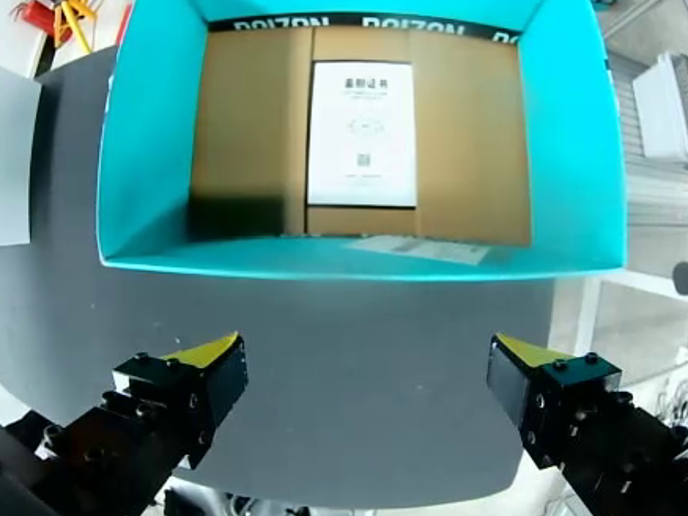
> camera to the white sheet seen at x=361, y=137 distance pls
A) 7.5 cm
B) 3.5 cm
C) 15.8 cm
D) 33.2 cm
D
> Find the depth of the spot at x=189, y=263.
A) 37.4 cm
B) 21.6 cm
B
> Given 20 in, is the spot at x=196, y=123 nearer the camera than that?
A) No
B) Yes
B
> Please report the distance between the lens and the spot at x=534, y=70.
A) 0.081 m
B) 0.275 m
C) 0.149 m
B
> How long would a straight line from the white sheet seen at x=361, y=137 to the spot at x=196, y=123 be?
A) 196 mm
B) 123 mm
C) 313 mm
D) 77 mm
A
